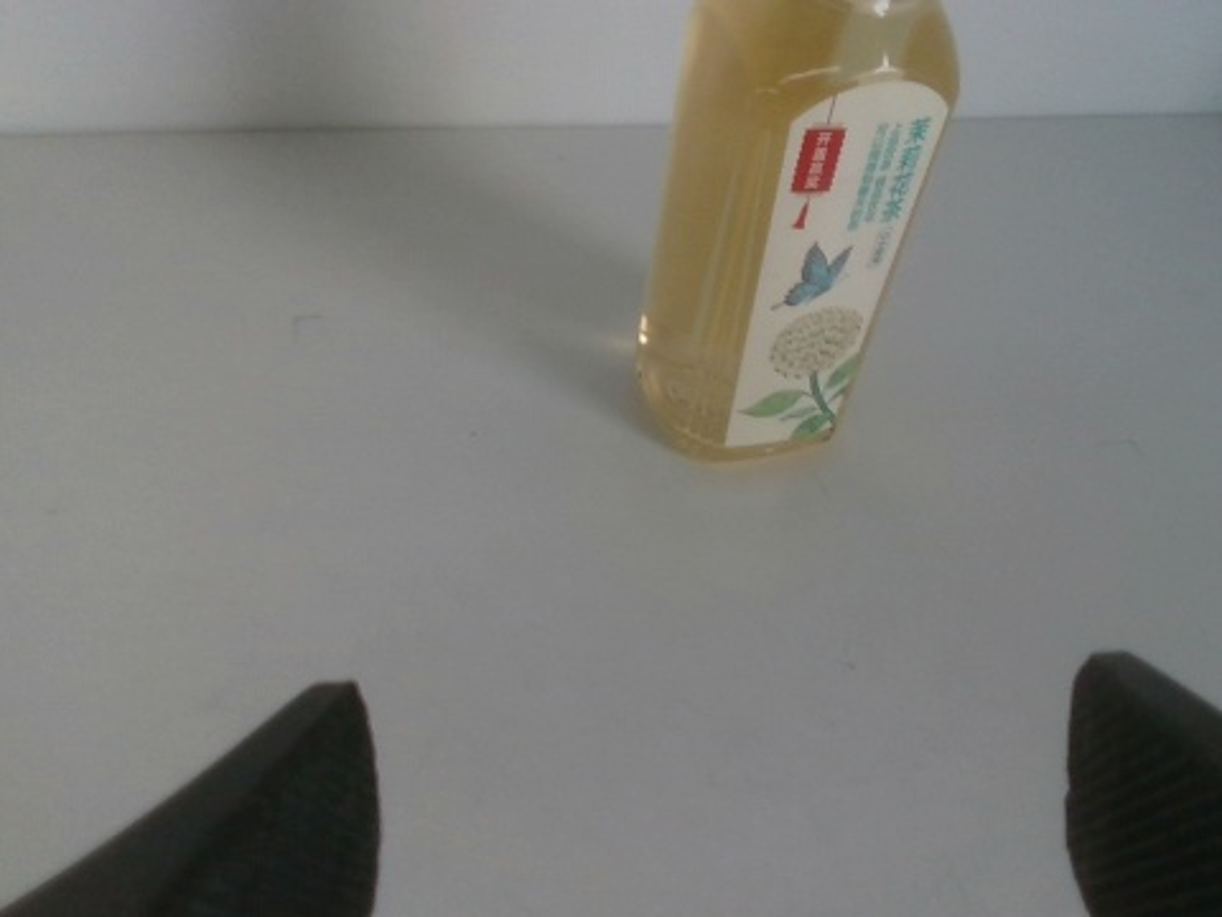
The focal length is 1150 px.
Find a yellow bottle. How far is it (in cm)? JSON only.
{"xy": [821, 77], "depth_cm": 26.1}
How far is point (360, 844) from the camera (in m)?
0.11
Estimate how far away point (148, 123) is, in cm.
44.2
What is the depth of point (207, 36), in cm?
42.5
